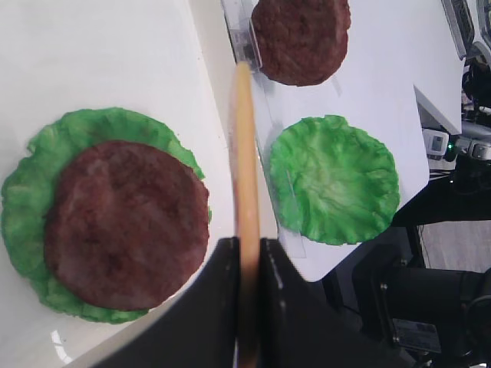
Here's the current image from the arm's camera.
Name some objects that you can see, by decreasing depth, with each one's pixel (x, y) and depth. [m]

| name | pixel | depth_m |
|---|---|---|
| white tray | [373, 88] | 0.522 |
| green lettuce leaf | [334, 183] | 0.324 |
| brown meat patty | [301, 42] | 0.300 |
| white tray | [57, 57] | 0.216 |
| brown meat patty | [126, 225] | 0.192 |
| green lettuce leaf | [28, 194] | 0.179 |

